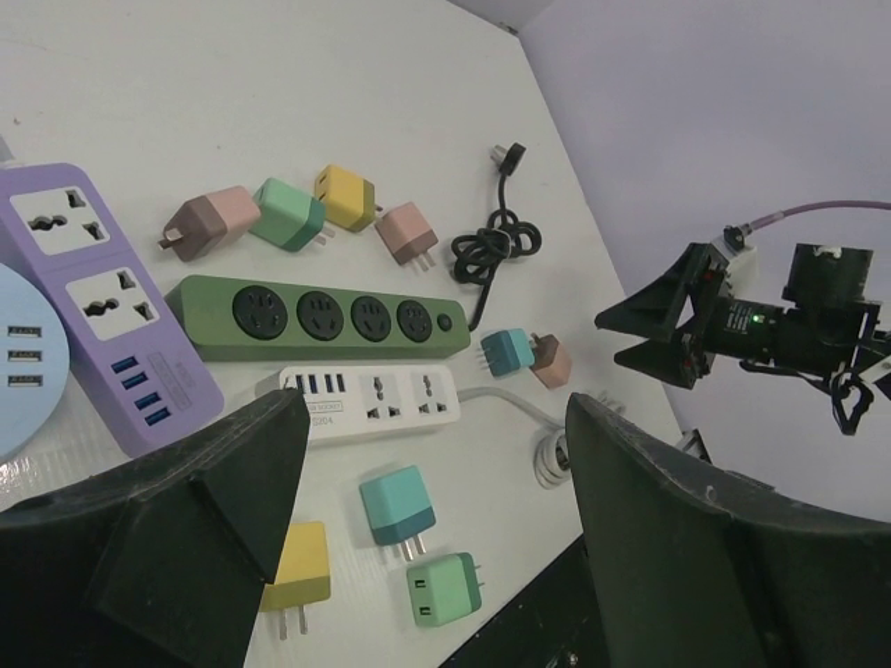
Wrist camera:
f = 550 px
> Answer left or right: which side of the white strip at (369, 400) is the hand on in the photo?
right
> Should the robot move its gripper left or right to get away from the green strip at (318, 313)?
right
